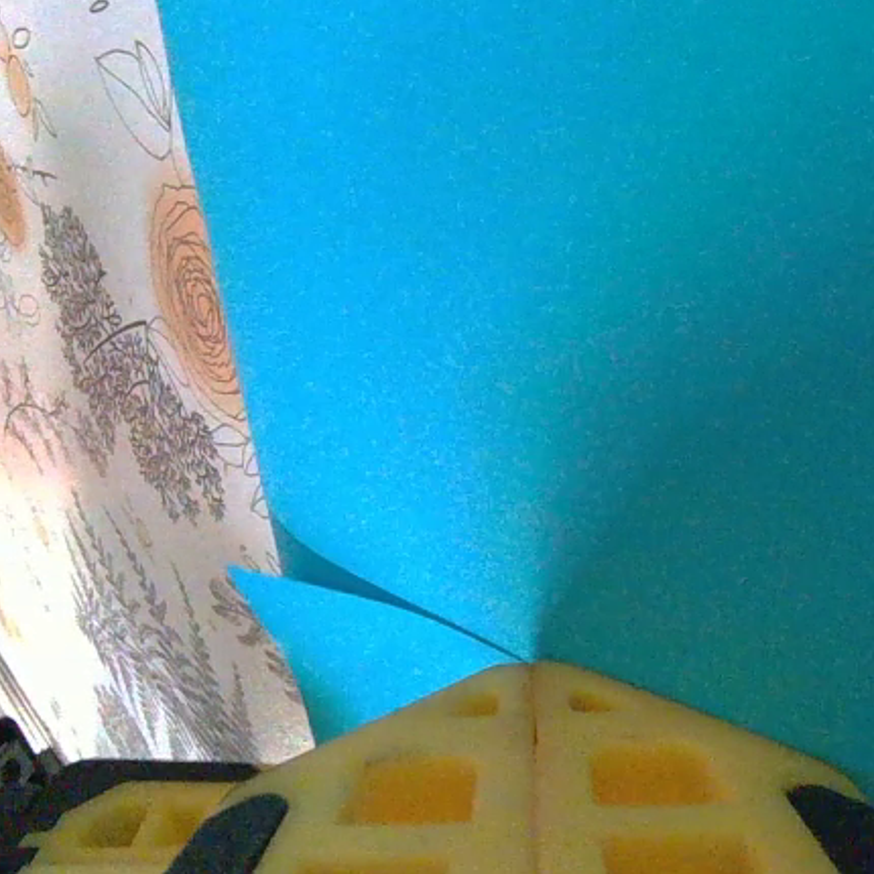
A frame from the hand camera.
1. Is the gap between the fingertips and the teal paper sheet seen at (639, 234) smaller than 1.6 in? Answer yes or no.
No.
